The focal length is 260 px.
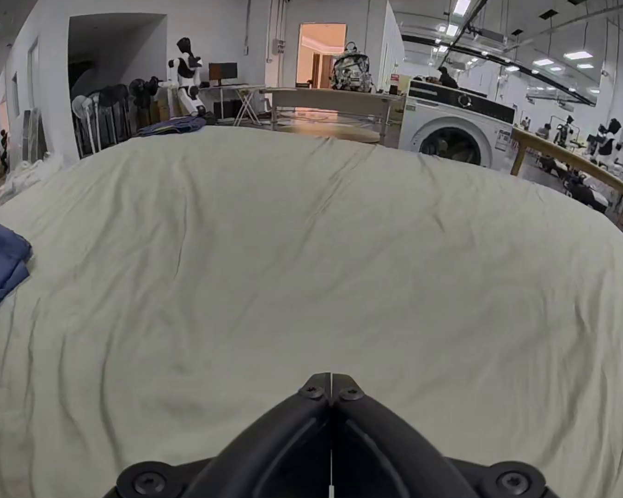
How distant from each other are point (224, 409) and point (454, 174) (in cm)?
69.4

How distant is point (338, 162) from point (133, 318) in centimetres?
52.7

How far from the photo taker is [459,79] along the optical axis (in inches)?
212.14

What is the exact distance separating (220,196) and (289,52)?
672.9 centimetres

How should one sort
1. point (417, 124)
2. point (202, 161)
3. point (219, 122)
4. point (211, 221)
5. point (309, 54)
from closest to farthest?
point (211, 221)
point (202, 161)
point (417, 124)
point (219, 122)
point (309, 54)

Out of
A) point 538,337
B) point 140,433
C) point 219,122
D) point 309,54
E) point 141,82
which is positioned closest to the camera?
point 140,433

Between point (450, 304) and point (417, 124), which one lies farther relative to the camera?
point (417, 124)

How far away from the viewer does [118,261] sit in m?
0.275

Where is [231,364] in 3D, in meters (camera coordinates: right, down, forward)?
(-0.065, 0.091, 0.191)

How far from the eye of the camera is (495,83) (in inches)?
193.84

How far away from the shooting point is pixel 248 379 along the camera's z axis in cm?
18.2

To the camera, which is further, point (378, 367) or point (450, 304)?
point (450, 304)

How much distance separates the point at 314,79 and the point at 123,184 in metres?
6.982

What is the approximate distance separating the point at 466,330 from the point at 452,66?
802.1cm

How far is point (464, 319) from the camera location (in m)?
0.229

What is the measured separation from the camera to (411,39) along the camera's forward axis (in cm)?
547.6

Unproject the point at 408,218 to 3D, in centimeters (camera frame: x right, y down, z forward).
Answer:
(15.0, -4.9, 38.7)

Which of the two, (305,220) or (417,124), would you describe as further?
(417,124)

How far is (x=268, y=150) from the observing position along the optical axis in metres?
0.663

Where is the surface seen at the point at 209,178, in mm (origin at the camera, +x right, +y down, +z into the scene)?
(-201, -139, 484)

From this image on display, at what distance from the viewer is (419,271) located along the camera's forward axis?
0.939 ft

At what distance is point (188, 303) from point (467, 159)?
1472 mm

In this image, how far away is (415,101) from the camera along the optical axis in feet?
3.719
